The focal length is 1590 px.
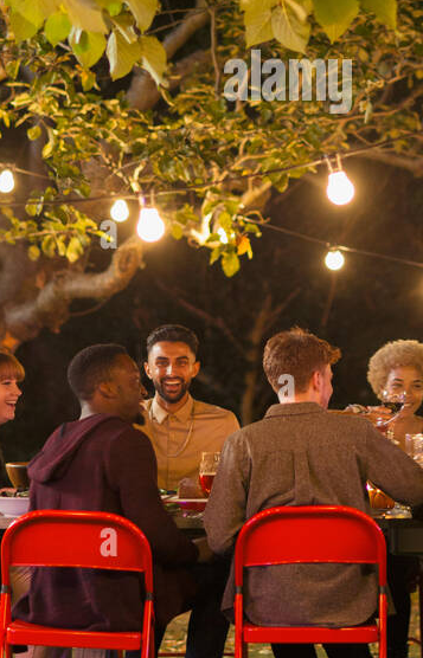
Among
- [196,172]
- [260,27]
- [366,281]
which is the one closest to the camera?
[260,27]

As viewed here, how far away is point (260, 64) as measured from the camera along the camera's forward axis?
10540mm

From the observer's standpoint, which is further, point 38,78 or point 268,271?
point 268,271

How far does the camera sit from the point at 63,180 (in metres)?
9.12

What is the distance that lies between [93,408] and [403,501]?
122 cm

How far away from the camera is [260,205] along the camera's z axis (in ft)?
36.7

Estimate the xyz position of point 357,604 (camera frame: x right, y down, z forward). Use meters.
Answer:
(0.51, 0.95, 5.65)

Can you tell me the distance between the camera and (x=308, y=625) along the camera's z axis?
5622 millimetres

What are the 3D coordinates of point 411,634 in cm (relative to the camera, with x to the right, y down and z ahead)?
(124, 187, 1001)

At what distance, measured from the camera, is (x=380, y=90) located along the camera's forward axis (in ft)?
40.0

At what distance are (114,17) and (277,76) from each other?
7.56 metres

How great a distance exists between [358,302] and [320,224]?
92cm

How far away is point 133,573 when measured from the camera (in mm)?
5822

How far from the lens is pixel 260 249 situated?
16.5 metres

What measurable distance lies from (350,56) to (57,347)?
7.80 metres

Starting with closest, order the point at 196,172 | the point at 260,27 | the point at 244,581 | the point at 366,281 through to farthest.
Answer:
the point at 260,27
the point at 244,581
the point at 196,172
the point at 366,281

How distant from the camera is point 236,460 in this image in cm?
587

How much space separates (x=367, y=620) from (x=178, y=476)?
209cm

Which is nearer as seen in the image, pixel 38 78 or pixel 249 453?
pixel 249 453

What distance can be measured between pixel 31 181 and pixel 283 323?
4.22 metres

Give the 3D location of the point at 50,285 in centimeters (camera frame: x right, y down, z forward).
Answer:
(-115, -31, 1144)

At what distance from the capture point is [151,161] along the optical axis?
894 cm

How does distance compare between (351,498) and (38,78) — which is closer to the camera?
(351,498)
